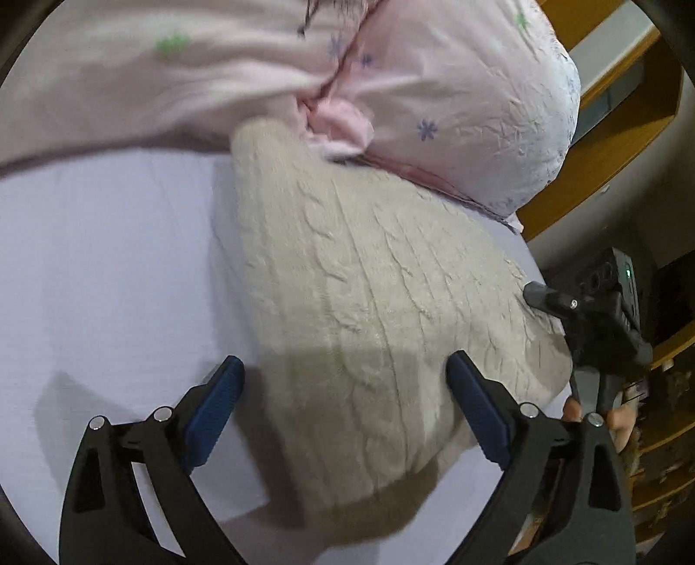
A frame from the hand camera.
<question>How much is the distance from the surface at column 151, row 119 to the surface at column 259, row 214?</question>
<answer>11.4 cm</answer>
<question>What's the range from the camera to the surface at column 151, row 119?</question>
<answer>11.7 cm</answer>
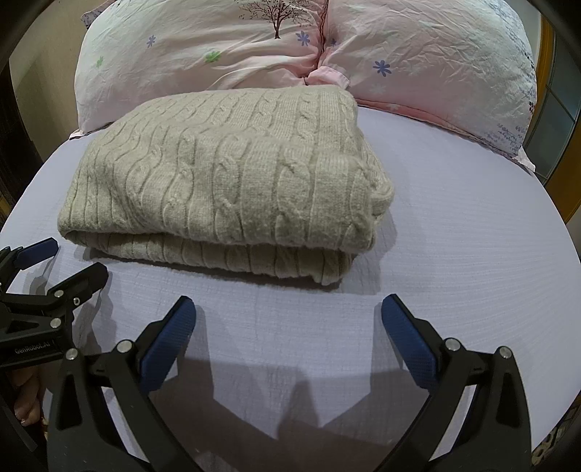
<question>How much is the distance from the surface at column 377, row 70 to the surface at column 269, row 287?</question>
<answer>31.0 cm</answer>
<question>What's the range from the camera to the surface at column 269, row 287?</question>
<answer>13.8 cm</answer>
